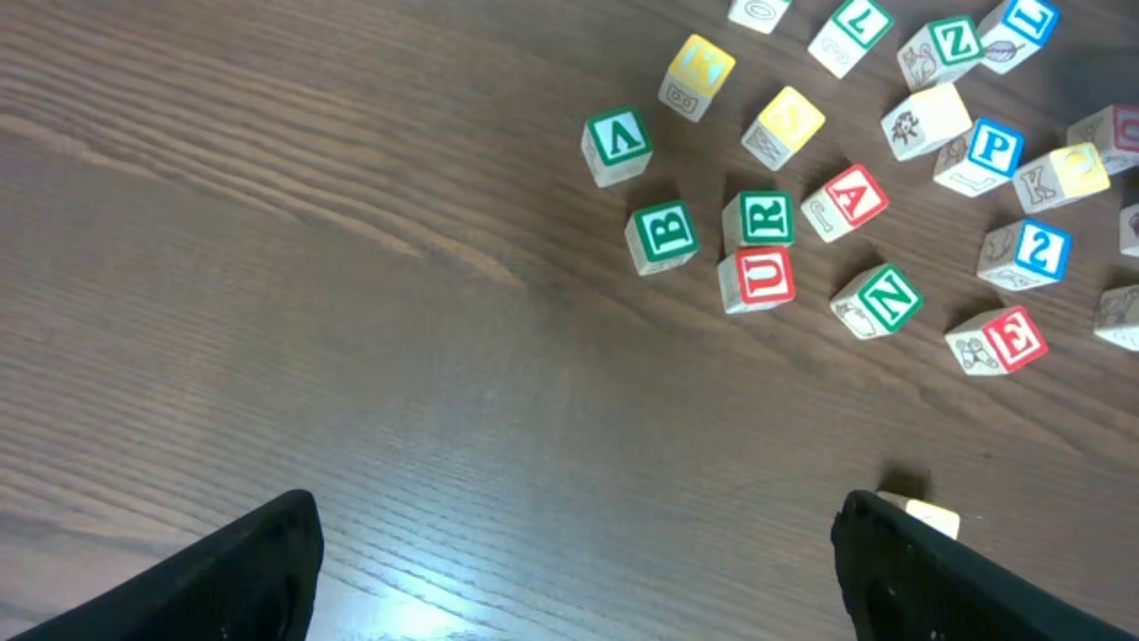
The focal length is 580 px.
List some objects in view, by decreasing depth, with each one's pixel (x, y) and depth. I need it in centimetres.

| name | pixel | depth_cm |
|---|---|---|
| wooden alphabet block | [945, 50] | 34.2 |
| wooden alphabet block | [848, 36] | 34.0 |
| wooden alphabet block | [1061, 177] | 33.5 |
| wooden alphabet block | [928, 120] | 33.5 |
| wooden alphabet block | [986, 157] | 33.3 |
| wooden alphabet block | [700, 68] | 32.8 |
| wooden alphabet block | [1025, 255] | 32.6 |
| wooden alphabet block | [782, 129] | 32.6 |
| wooden alphabet block | [853, 198] | 32.3 |
| wooden alphabet block | [616, 146] | 31.8 |
| wooden alphabet block | [757, 218] | 31.7 |
| wooden alphabet block | [999, 342] | 31.6 |
| wooden alphabet block | [880, 301] | 31.5 |
| wooden alphabet block | [750, 278] | 31.1 |
| wooden alphabet block | [662, 237] | 31.1 |
| wooden alphabet block | [947, 522] | 29.9 |

